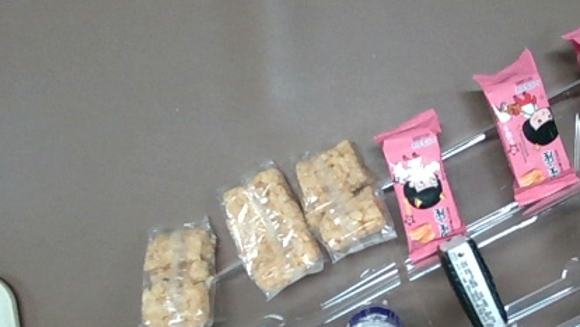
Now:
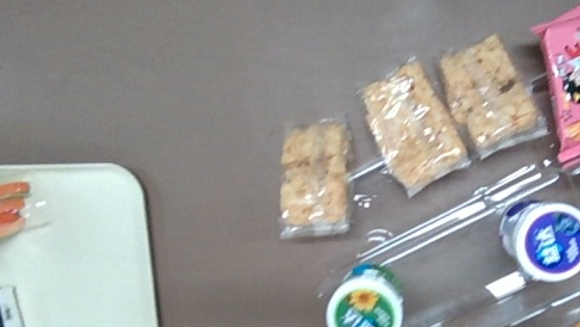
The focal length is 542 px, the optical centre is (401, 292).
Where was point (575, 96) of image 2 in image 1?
[416, 201]
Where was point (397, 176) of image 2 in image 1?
[255, 279]
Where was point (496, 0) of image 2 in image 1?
[349, 105]
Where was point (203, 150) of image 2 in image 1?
[73, 255]
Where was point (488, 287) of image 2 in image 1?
out of view
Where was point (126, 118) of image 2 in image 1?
out of view
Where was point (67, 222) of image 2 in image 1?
out of view
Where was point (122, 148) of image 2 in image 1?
out of view
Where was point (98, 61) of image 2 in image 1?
out of view
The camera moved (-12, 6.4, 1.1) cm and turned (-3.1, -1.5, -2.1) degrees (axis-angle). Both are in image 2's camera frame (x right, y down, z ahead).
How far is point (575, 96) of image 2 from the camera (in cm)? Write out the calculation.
Same point in image 1: (416, 201)
Lens distortion: small
With the camera's turn undone = (416, 201) rotated by (3.1, 1.5, 2.1) degrees = (434, 171)
Disparity in x = 434 - 575 = -141 px
Pixels from centre = 434 - 401 = 33 px
Depth = (focal length · move right - pixels from centre · move ahead) / disparity = (542 · (-12) - 33 · 1.1) / (-141) = (-6504 - 36.3) / (-141) = -6540.3 / (-141) = 46.4 cm
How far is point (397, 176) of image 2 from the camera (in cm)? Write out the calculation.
Same point in image 1: (255, 279)
Lens distortion: small
With the camera's turn undone = (255, 279) rotated by (3.1, 1.5, 2.1) degrees = (271, 245)
Disparity in x = 271 - 397 = -126 px
Pixels from centre = 271 - 401 = -130 px
Depth = (focal length · move right - pixels from centre · move ahead) / disparity = (542 · (-12) - (-130) · 1.1) / (-126) = (-6504 - (-143)) / (-126) = -6361 / (-126) = 50.5 cm
